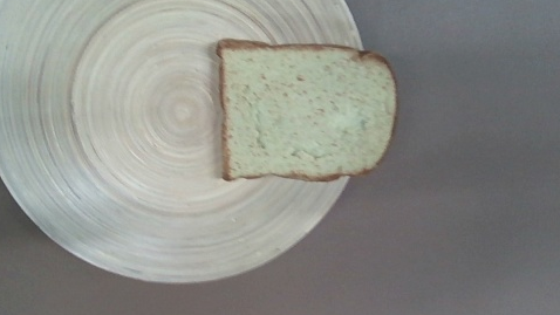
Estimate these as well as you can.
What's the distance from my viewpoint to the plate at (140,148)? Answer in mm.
Maybe 394 mm.
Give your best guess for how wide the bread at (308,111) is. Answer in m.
0.141 m wide.
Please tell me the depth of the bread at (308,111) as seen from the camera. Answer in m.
Estimated at 0.371 m.
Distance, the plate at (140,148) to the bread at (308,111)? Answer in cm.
Somewhere around 14.8 cm.
